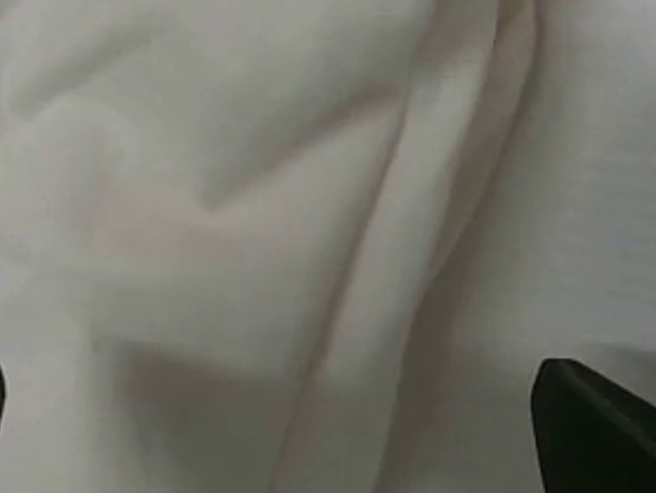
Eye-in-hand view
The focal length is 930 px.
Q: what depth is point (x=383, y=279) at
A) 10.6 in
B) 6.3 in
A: B
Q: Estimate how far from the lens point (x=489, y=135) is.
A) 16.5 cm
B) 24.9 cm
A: A
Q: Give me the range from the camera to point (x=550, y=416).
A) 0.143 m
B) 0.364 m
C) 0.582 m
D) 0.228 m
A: A
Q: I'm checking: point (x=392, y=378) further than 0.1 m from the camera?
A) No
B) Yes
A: B
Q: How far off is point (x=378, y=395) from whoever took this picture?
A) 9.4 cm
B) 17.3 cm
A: B
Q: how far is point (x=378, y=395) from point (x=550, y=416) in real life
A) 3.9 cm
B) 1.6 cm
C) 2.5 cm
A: A
